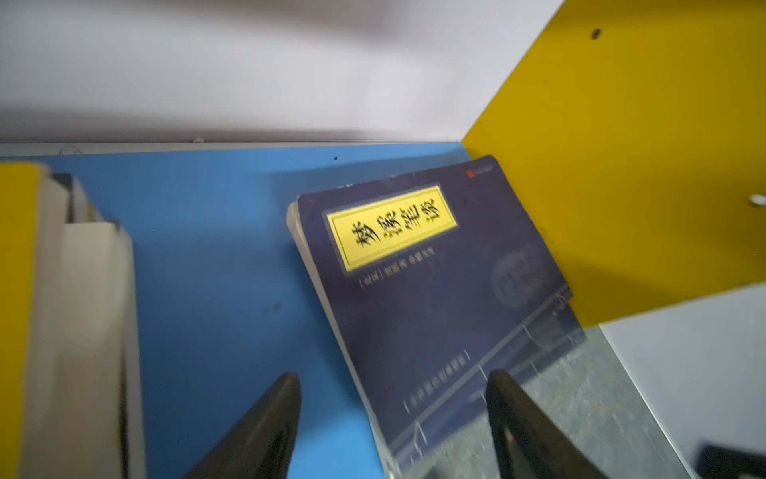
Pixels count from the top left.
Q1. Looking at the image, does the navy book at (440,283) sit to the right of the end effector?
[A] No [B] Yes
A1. B

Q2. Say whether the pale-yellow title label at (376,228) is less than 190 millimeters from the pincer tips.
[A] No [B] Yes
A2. B

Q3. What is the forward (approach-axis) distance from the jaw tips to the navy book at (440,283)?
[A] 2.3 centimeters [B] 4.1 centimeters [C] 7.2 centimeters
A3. C

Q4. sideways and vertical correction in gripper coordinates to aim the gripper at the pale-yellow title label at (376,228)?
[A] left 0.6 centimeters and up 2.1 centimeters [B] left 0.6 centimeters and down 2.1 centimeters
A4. A

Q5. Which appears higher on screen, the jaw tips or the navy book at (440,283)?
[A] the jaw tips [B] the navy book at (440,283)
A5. B

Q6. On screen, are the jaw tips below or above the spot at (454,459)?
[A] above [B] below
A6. A

